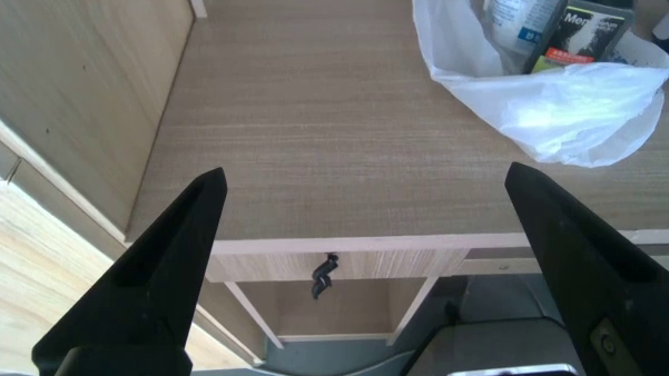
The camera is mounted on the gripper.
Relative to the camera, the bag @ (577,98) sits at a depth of 30.0 cm.
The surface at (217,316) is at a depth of 53.8 cm.
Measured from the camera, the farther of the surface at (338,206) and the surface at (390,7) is the surface at (390,7).
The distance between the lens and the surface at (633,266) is 8.2 cm.
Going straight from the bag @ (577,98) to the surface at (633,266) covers 26.9 cm.
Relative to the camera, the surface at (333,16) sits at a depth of 47.7 cm.
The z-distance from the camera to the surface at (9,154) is 20.7 cm.
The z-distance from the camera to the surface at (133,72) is 32.3 cm.
